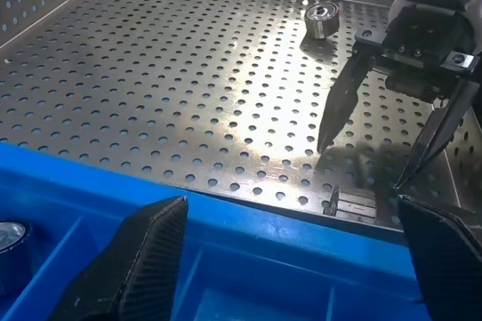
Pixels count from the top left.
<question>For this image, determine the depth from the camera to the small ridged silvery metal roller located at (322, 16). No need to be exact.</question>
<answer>38 cm</answer>
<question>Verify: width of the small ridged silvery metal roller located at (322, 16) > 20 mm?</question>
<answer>yes</answer>
